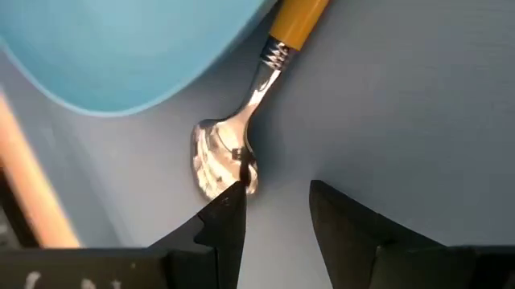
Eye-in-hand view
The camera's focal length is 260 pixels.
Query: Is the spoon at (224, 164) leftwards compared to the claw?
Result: yes
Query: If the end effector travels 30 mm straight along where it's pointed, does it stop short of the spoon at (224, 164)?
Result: no
